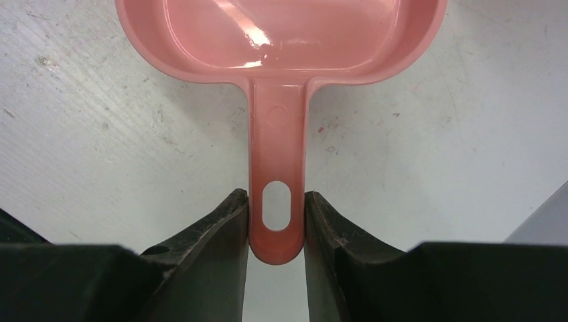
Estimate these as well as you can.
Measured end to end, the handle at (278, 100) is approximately 81 mm.
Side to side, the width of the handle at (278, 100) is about 24 mm.
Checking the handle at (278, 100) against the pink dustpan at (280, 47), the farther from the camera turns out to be the pink dustpan.
